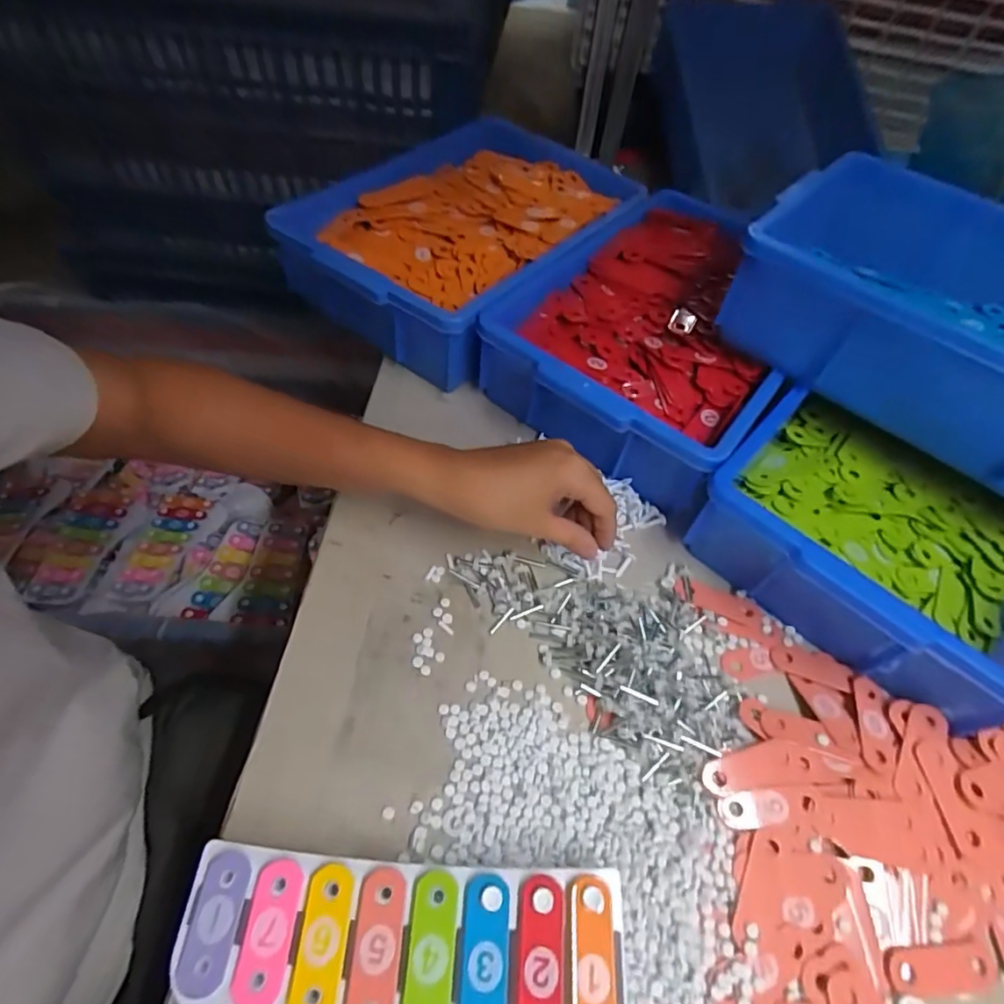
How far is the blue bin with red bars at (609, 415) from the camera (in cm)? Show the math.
Edge pixels: (727, 211), (569, 444)
Actual size ≈ 28.5 cm
Size in the image = √((727 - 569)² + (444 - 211)²) = 282 px
Focal length ≈ 550 px
Depth = focal length × actual size / size in the image = 550 × 28.5 / 282 = 55.6 cm
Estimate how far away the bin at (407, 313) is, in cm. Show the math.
Edge pixels: (521, 128), (343, 326)
Actual size ≈ 29.5 cm
Size in the image = √((521 - 343)² + (326 - 128)²) = 266 px
Depth = focal length × actual size / size in the image = 550 × 29.5 / 266 = 61.0 cm
